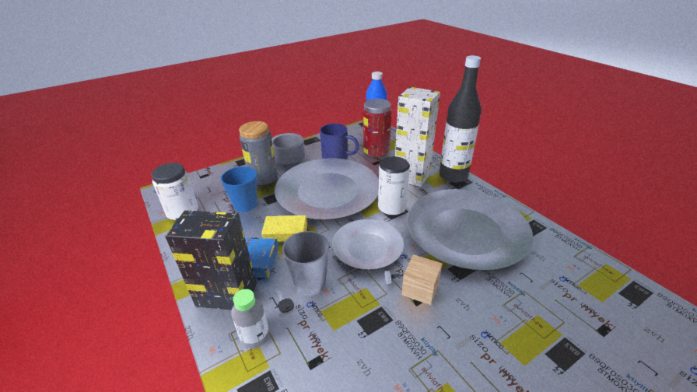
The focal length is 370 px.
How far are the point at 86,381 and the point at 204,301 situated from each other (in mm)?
1233

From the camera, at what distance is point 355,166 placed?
1.002 metres

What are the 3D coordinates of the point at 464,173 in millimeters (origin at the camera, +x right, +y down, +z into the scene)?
(294, -58, 945)

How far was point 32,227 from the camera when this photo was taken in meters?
2.210

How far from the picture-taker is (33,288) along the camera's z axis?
1833 millimetres

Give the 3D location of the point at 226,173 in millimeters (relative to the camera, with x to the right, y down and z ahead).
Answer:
(-283, -52, 869)

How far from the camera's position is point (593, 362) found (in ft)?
1.858

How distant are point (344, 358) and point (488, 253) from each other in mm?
358

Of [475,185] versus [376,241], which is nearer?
[376,241]

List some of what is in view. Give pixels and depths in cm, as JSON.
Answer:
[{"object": "key", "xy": [284, 302], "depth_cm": 66.4}, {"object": "jar", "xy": [259, 151], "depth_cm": 90.1}, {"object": "cube", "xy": [421, 279], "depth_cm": 63.5}, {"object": "plate", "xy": [470, 229], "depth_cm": 80.5}]

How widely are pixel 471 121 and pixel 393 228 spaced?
30.9 cm

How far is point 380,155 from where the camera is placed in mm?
1060

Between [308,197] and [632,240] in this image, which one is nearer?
[308,197]

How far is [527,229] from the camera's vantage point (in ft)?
2.552

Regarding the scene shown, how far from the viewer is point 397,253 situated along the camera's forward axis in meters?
0.740

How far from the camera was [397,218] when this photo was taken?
2.777ft

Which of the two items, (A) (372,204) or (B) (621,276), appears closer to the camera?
(B) (621,276)

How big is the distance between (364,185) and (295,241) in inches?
12.47
